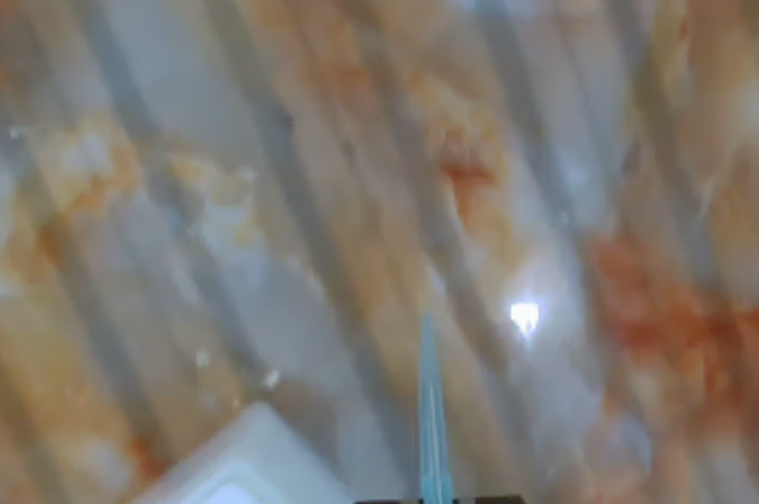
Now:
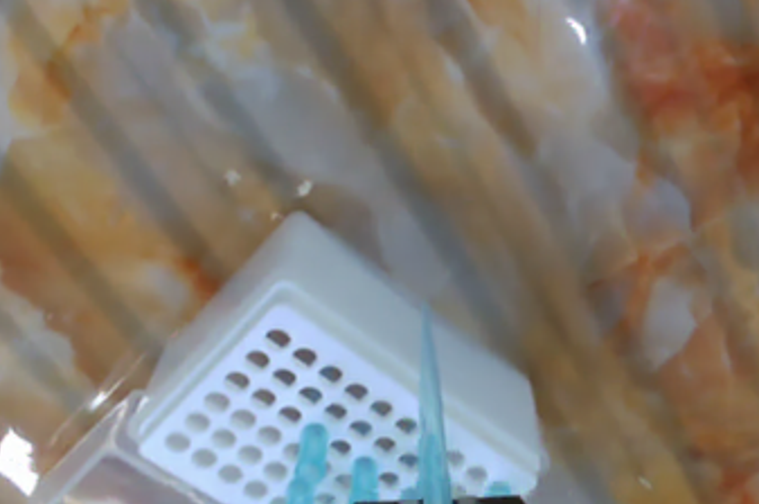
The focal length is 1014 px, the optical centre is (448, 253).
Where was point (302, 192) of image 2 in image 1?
[269, 383]
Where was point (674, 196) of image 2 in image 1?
[637, 434]
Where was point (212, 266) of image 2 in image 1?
[162, 450]
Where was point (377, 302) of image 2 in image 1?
out of view
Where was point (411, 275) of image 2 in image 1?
[365, 485]
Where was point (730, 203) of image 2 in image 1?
[691, 449]
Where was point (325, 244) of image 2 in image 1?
[285, 439]
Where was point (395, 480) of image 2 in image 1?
out of view
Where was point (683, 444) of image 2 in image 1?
out of view
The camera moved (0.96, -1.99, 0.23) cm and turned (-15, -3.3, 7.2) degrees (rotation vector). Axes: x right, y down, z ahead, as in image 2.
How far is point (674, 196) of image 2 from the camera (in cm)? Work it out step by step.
In image 1: (637, 434)
Lens distortion: small
Corrected for the turn = (637, 434) rotated by (15, 3.3, -7.2) degrees = (701, 139)
Parallax in y = 139 - 196 = -57 px
Pixels from centre = 139 - 253 = -114 px
Depth = (focal length · move down - pixels from centre · move ahead) / parallax = (1014 · (-1.99) - (-114) · 0.23) / (-57) = (-2017.86 - (-26.22)) / (-57) = -1991.64 / (-57) = 34.9 cm
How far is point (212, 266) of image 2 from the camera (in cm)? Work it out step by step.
In image 1: (162, 450)
Lens distortion: small
Corrected for the turn = (162, 450) rotated by (15, 3.3, -7.2) degrees = (239, 211)
Parallax in y = 211 - 266 = -55 px
Pixels from centre = 211 - 253 = -42 px
Depth = (focal length · move down - pixels from centre · move ahead) / parallax = (1014 · (-1.99) - (-42) · 0.23) / (-55) = (-2017.86 - (-9.66)) / (-55) = -2008.2 / (-55) = 36.5 cm
